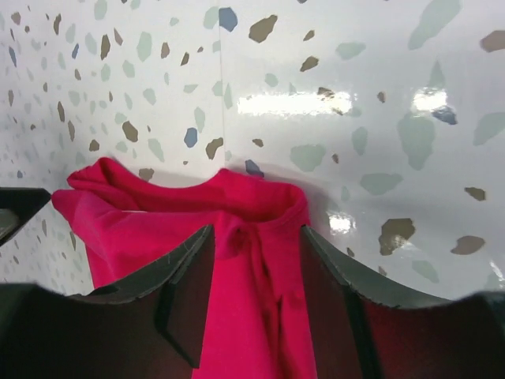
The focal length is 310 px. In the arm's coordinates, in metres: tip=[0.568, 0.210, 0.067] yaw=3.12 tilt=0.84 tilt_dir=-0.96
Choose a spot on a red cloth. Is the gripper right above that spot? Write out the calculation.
Red cloth: pixel (256, 339)
Spot straight below the gripper: (282, 217)
Error right in the picture ≈ -0.017 m
Error up in the picture ≈ -0.084 m
Picture right, in the arm's axes = (cos(yaw), sin(yaw)) = (cos(3.12), sin(3.12)) = (-1.000, 0.022)
Picture up, in the arm's axes = (-sin(yaw), cos(yaw)) = (-0.022, -1.000)
Move = error right × picture right + error up × picture up = -0.017 × (-1.000, 0.022) + (-0.084) × (-0.022, -1.000) = (0.019, 0.084) m
Goal = tip + move = (0.568, 0.210) + (0.019, 0.084) = (0.587, 0.294) m
Length of the move = √(0.019² + 0.084²) = 0.086 m
Lined up (within 0.02 m)? 0.086 ≥ 0.02, so no
